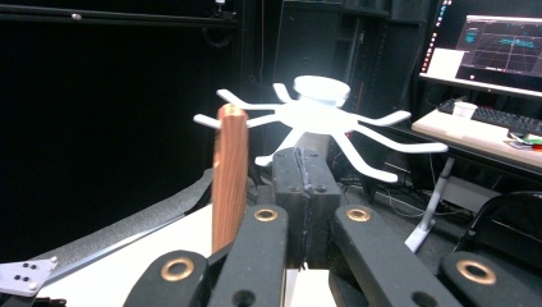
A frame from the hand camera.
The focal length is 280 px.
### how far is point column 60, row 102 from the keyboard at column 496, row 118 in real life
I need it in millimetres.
1763 mm

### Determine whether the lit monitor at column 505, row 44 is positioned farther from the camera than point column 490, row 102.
No

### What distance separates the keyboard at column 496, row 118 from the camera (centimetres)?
118.4 cm

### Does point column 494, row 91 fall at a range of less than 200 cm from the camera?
Yes

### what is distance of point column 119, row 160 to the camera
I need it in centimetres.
130.6 cm

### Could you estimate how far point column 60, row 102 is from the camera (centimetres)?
103.0 cm

